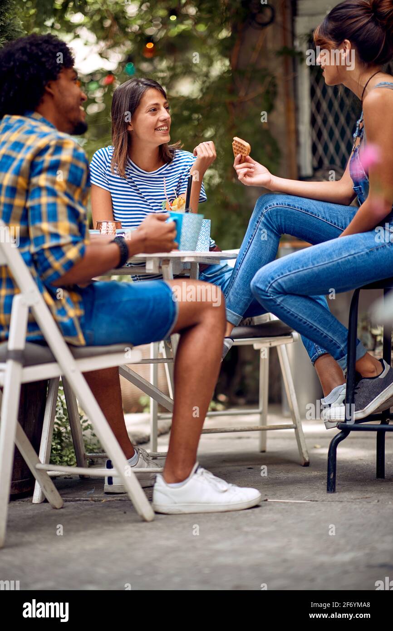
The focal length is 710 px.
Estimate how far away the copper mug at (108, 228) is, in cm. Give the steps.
Endpoints: (96, 228), (121, 227)
Physical size ≈ 9.4 cm
Size in pixels = sqrt((121 - 96)^2 + (228 - 227)^2) = 25 px
Distance from the camera = focal length * physical size / size in pixels = 710 * 9.4 / 25 = 267.0 cm
